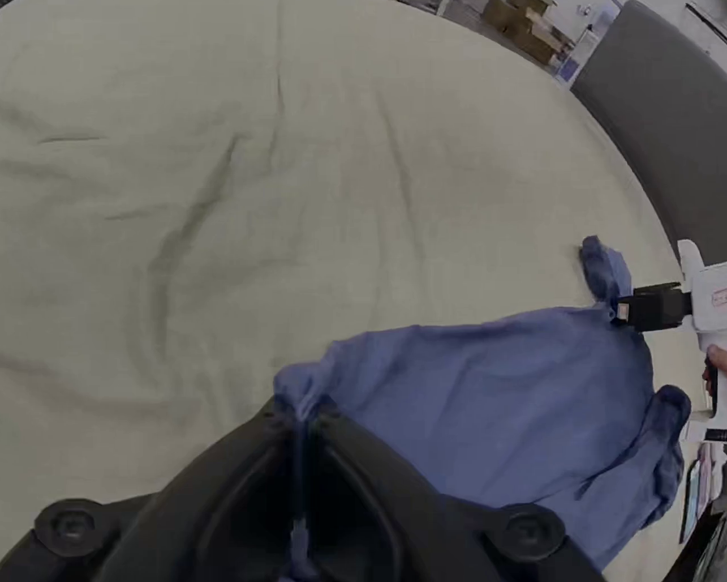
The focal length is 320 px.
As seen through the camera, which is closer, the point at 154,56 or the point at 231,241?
the point at 231,241

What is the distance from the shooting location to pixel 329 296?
0.22 meters

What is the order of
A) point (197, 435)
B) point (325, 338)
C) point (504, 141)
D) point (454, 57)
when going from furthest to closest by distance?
point (454, 57), point (504, 141), point (325, 338), point (197, 435)

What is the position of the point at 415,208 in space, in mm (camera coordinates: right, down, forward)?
(48, -73, 282)

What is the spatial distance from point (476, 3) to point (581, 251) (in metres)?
6.82

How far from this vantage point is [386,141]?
1.021ft

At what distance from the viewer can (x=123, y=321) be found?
0.514 ft

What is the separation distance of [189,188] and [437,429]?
0.24m

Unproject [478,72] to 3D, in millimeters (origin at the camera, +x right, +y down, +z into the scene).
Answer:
(263, -440, 548)

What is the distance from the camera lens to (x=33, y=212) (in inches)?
5.84

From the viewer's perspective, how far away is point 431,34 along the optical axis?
1.925ft

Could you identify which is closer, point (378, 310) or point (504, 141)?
point (378, 310)

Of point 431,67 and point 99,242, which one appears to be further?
point 431,67

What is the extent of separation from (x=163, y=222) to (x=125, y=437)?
14.5cm

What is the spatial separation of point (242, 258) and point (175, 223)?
0.184 feet

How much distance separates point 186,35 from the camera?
0.975 ft

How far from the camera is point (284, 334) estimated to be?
0.19 m

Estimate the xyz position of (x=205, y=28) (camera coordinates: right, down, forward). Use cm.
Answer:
(-21.3, -38.2, 31.9)

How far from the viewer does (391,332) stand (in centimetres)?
21.5

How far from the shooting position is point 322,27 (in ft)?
1.37

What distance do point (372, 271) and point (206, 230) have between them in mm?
123

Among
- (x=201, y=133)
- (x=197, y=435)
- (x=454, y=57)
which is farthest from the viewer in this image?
(x=454, y=57)

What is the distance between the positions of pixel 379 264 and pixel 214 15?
49.6 centimetres
